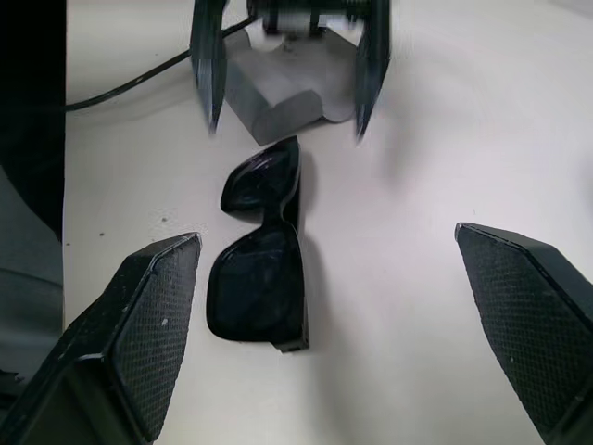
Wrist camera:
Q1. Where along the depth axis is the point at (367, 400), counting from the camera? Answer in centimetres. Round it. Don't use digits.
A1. Sixteen centimetres.

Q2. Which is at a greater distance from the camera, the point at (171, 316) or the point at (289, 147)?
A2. The point at (289, 147).

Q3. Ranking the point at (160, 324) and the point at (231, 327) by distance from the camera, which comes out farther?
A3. The point at (231, 327).

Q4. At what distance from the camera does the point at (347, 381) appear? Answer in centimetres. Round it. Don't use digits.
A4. Seventeen centimetres.

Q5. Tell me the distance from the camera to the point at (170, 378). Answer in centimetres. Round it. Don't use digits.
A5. Eight centimetres.

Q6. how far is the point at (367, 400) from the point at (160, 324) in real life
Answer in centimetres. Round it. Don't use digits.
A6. Twelve centimetres.

